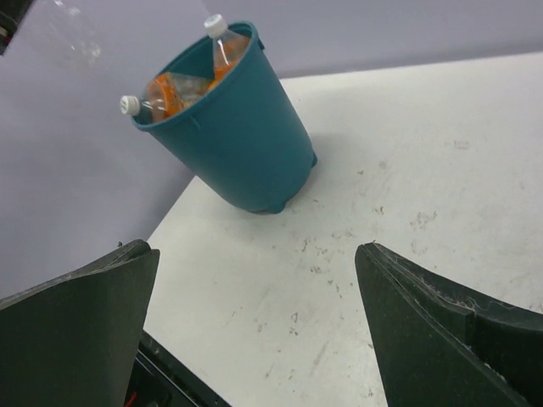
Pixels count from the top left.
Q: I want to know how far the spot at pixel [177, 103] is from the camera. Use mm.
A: Its depth is about 604 millimetres.
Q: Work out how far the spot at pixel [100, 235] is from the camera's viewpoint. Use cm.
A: The spot at pixel [100, 235] sits about 82.7 centimetres away.
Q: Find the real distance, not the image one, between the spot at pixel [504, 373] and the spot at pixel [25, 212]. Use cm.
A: About 83.5 centimetres apart.
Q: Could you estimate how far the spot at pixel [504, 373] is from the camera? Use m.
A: 0.062 metres from the camera.
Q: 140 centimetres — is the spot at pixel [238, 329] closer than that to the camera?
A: yes
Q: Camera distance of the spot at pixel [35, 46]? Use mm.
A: Close to 677 millimetres.
